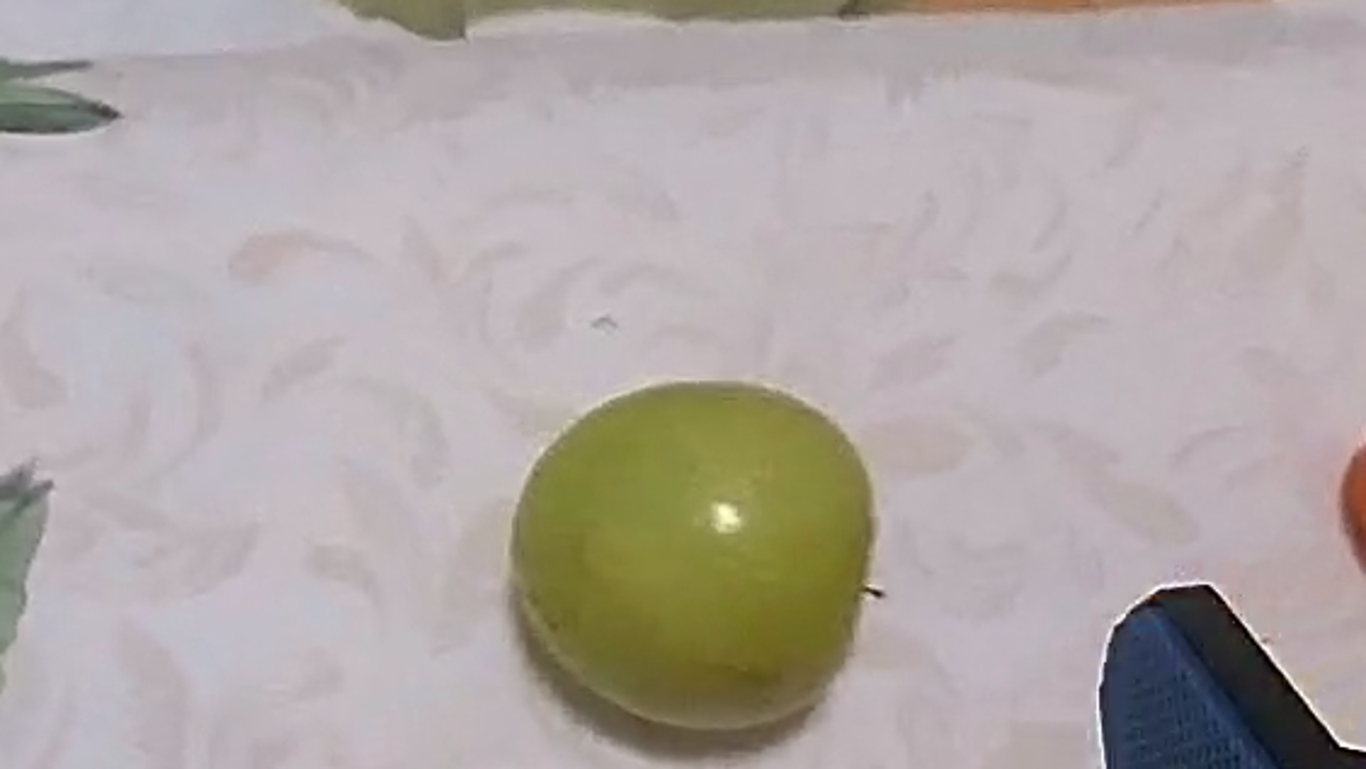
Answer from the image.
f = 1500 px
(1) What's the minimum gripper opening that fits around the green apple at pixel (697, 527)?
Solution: 5.2 centimeters.
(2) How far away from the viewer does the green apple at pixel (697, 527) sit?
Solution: 20.2 centimeters.
